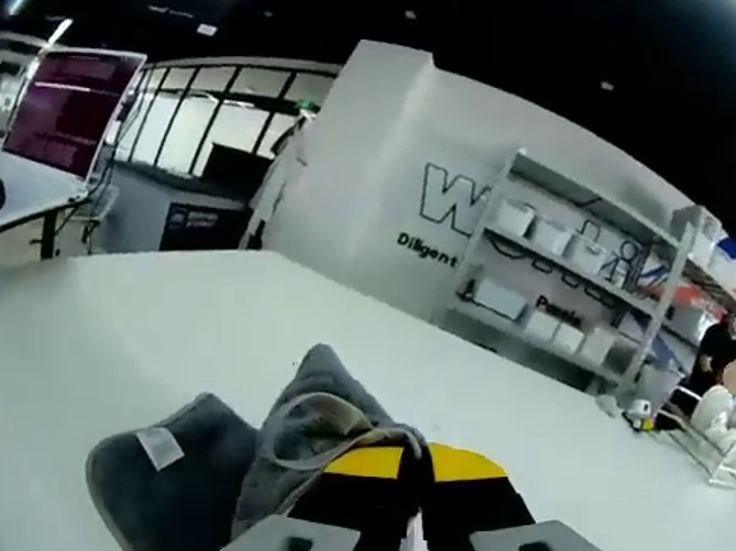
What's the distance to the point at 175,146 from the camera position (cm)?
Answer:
About 389.0 centimetres from the camera.
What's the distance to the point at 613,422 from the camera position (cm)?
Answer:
About 66.2 centimetres from the camera.
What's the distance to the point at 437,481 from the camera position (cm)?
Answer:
About 7.6 centimetres from the camera.
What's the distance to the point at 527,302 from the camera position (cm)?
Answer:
About 225.9 centimetres from the camera.
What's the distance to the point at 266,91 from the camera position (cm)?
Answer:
About 352.8 centimetres from the camera.
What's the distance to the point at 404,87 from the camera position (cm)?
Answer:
About 243.4 centimetres from the camera.
